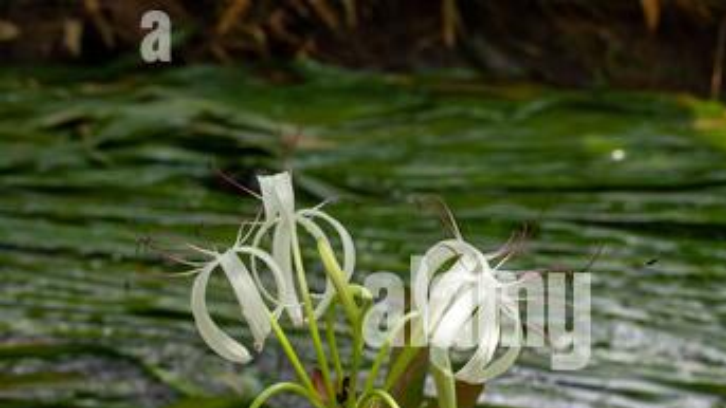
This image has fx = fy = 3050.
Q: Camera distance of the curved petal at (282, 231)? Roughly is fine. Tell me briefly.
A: It's roughly 1.7 m from the lens.
